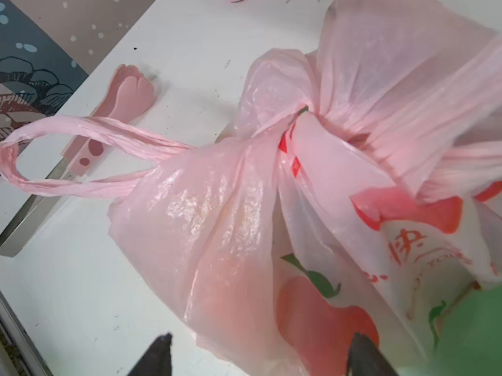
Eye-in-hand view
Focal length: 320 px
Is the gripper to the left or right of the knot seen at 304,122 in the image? Left
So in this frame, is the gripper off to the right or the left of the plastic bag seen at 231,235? Right
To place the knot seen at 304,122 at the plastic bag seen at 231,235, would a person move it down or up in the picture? Down
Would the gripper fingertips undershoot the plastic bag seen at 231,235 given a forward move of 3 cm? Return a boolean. True
